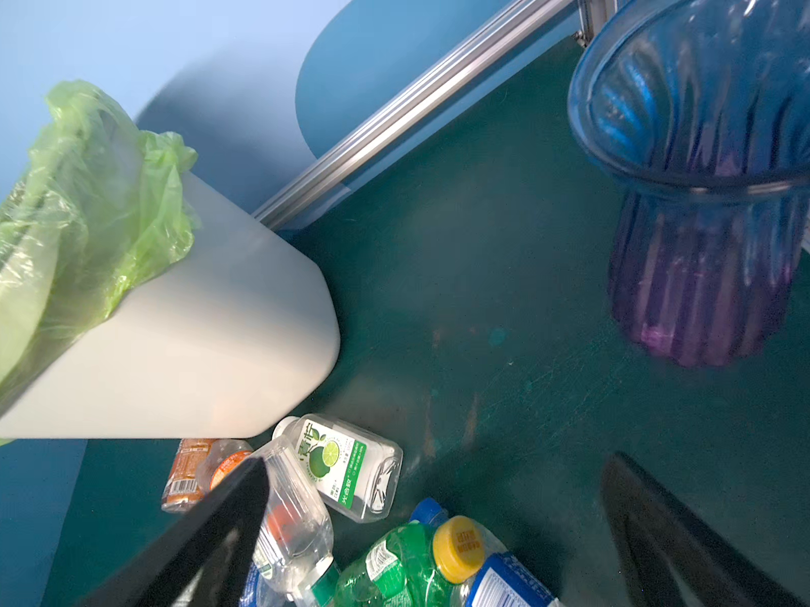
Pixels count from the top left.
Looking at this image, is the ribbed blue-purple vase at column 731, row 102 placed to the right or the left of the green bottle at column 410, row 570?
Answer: Right.
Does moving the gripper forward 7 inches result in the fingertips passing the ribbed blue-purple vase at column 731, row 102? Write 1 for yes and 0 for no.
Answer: 1
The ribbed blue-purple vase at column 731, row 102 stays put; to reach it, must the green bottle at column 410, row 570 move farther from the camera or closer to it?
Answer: Closer.
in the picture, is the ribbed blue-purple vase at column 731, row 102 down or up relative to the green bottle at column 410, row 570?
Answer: Up.
